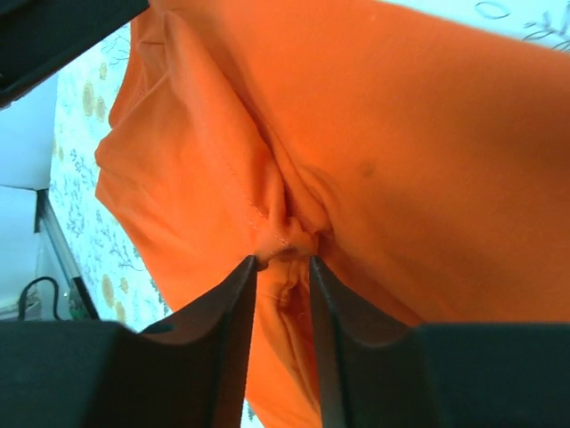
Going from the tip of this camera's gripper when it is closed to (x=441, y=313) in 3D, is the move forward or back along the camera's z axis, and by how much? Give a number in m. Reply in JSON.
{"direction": "back", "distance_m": 0.018}

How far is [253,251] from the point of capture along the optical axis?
17.3cm

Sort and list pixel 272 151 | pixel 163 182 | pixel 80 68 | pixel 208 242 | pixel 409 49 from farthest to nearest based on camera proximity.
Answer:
pixel 80 68, pixel 163 182, pixel 208 242, pixel 272 151, pixel 409 49

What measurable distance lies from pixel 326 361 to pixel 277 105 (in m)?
0.129

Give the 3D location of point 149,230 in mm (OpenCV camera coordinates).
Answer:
(-106, 10, 272)

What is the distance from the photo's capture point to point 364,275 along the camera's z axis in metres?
0.153

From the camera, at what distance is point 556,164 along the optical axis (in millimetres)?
104

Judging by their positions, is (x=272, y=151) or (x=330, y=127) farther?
(x=272, y=151)

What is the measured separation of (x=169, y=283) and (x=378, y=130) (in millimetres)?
183

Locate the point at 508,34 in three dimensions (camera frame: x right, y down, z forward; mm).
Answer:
(73, -60, 113)

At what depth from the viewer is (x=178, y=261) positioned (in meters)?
0.246

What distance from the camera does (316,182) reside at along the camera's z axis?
0.162 m

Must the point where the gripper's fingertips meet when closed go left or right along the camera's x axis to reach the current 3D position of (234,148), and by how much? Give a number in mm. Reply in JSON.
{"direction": "left", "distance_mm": 24}

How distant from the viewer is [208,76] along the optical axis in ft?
0.604

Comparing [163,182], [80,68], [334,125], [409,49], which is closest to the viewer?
[409,49]

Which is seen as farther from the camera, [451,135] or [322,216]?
[322,216]

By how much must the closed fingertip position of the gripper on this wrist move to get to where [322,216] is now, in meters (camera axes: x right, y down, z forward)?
(0.019, -0.020, 0.011)

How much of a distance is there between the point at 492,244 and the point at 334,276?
5.5cm

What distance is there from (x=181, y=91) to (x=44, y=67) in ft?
0.238

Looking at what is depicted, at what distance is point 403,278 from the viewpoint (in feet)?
0.459

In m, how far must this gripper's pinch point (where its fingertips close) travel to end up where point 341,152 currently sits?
0.055

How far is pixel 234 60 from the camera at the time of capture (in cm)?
19.2

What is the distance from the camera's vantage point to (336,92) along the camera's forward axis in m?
0.153

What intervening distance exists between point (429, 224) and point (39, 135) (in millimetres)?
594

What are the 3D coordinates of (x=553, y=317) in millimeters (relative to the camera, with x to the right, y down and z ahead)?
(84, 31, 108)

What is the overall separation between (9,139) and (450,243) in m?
0.607

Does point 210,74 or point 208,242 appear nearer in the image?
point 210,74
